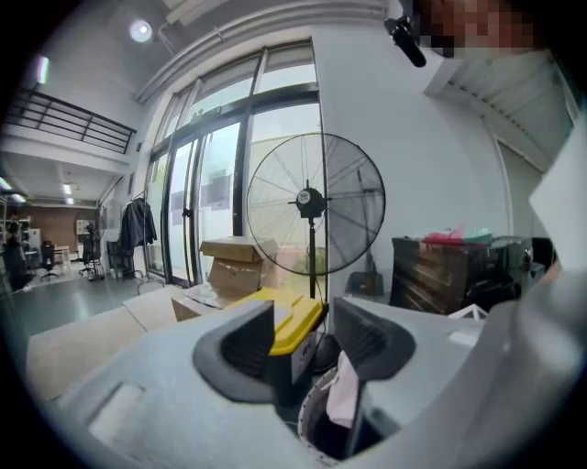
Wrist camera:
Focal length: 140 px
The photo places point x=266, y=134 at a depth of 57.8 inches.
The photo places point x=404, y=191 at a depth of 35.3 inches.
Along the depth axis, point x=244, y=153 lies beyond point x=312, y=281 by 24.6 inches.
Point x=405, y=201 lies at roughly 35.4 inches from the camera.
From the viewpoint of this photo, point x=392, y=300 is 26.4 inches away.
